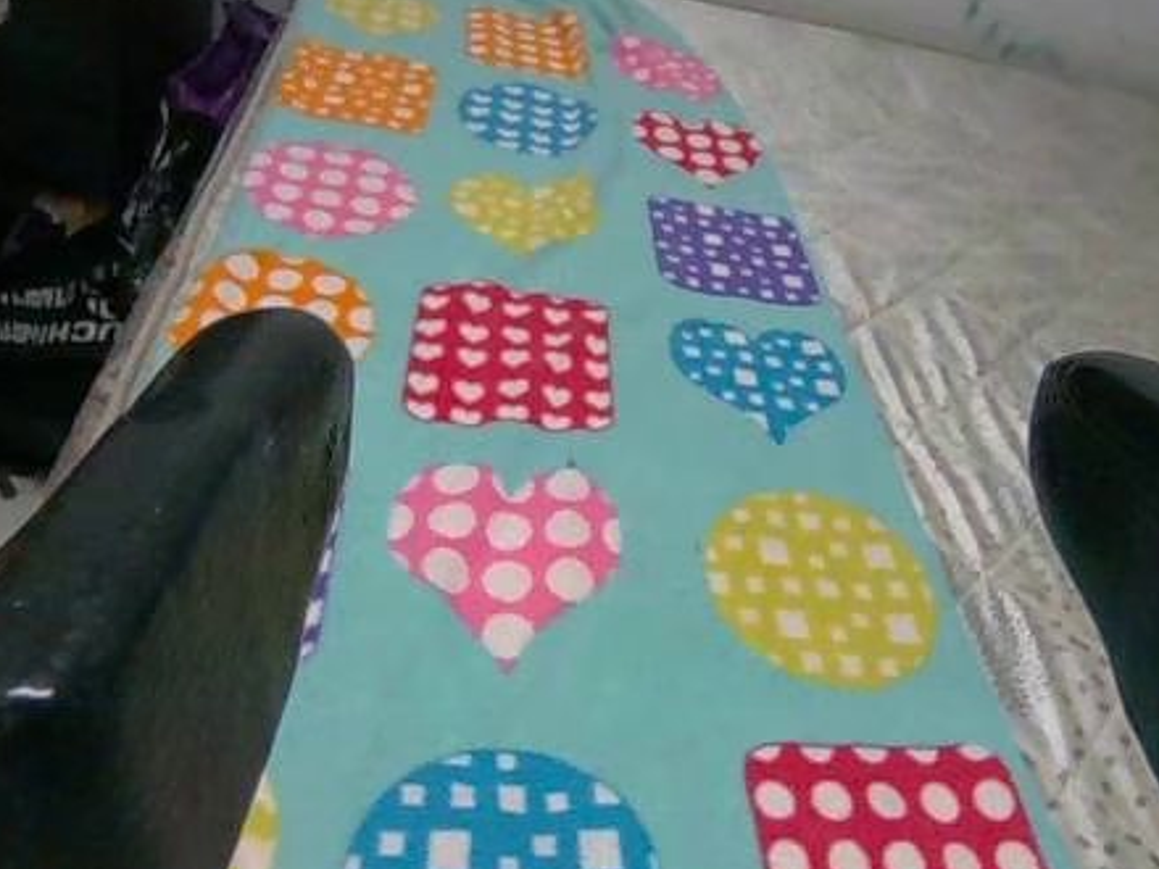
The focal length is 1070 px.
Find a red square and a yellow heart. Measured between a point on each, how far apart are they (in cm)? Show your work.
Red square: pixel (499, 356), depth: about 68.1 cm
Yellow heart: pixel (522, 214), depth: about 81.9 cm
Offset across the image: about 10.3 cm
Depth offset = 81.9 - 68.1 = 13.8 cm
Straight-line distance = sqrt(offset across the image^2 + depth offset^2) = sqrt(10.3^2 + 13.8^2) = 17.2 cm
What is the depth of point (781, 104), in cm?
112.3
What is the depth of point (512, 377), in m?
0.667
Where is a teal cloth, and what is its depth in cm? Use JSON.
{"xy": [646, 693], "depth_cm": 50.6}
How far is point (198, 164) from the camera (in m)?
0.980
